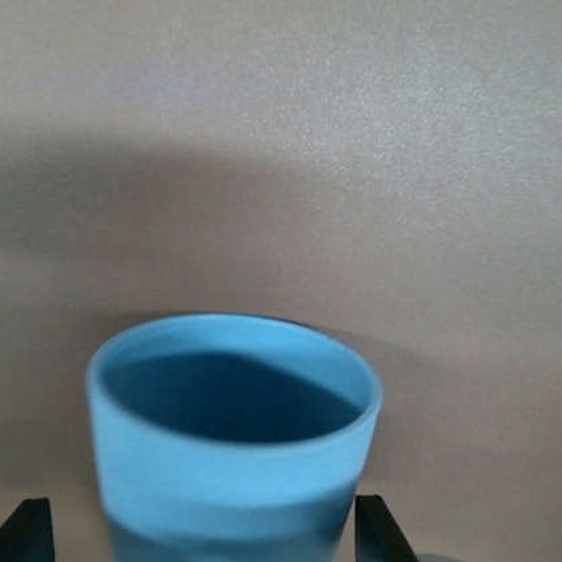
**Question:** The gripper needs to line up with the cup at (233, 453); what side-to-side move does that take, in cm? Reply in plain English.
**Answer:** Approximately 0.9 cm to the right.

**Question:** Homework: in the wrist camera image, how far above or below the gripper axis is the cup at (233, 453), in cm? Reply in plain English.
**Answer:** Around 3.6 cm up, I think.

**Question:** I want to know how far the cup at (233, 453) is from the camera. (in cm) Reply in plain English.
**Answer:** 11.5 cm from the camera.

